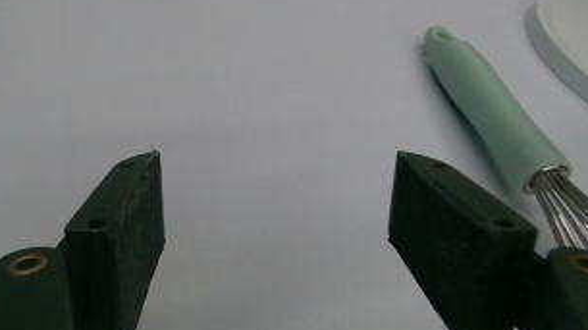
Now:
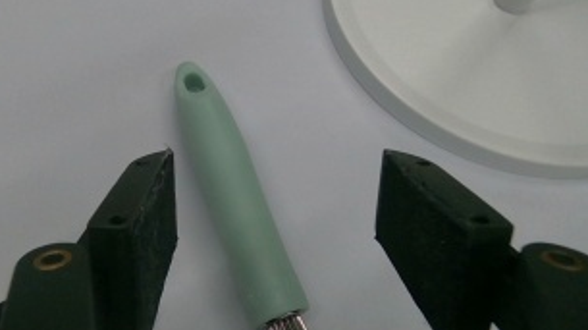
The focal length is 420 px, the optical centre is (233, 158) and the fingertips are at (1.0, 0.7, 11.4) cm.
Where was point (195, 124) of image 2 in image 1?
[453, 59]
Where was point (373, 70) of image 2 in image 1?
[580, 69]
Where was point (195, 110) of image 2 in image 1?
[451, 51]
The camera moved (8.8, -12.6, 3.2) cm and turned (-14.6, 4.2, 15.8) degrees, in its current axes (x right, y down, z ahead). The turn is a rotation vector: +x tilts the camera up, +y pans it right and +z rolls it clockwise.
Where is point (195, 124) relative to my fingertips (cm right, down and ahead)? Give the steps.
In image 1: (453, 59)
Lens distortion: small
Corrected for the turn = (453, 59) rotated by (14.6, -4.2, -15.8) degrees = (385, -117)
Shift in y = -117 - 124 = -241 px
Pixels from centre = -117 - 158 = -275 px
Depth = (focal length * move down - pixels from centre * move ahead) / shift = (420 * (-12.6) - (-275) * 3.2) / (-241) = (-5292 - (-880)) / (-241) = -4412 / (-241) = 18.3 cm
Right of the camera = (x - centre x) * depth / focal length = (195 - 233) * 18.3 / 420 = -1.7 cm
Down from the camera = (y - centre y) * depth / focal length = (124 - 158) * 18.3 / 420 = -1.5 cm
Offset = (right, down, depth) - fingertips = (-1.7, -1.5, 18.3) - (1.0, 0.7, 11.4) = (-2.7, -2.2, 6.9) cm
Between the fingers? no
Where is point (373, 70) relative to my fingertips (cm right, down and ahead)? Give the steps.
In image 1: (580, 69)
Lens distortion: small
Corrected for the turn = (580, 69) rotated by (14.6, -4.2, -15.8) degrees = (515, -139)
Shift in y = -139 - 70 = -209 px
Pixels from centre = -139 - 158 = -297 px
Depth = (focal length * move down - pixels from centre * move ahead) / shift = (420 * (-12.6) - (-297) * 3.2) / (-209) = (-5292 - (-950.4)) / (-209) = -4341.6 / (-209) = 20.8 cm
Right of the camera = (x - centre x) * depth / focal length = (373 - 233) * 20.8 / 420 = 6.9 cm
Down from the camera = (y - centre y) * depth / focal length = (70 - 158) * 20.8 / 420 = -4.4 cm
Offset = (right, down, depth) - fingertips = (6.9, -4.4, 20.8) - (1.0, 0.7, 11.4) = (5.9, -5.1, 9.4) cm
Between the fingers? no
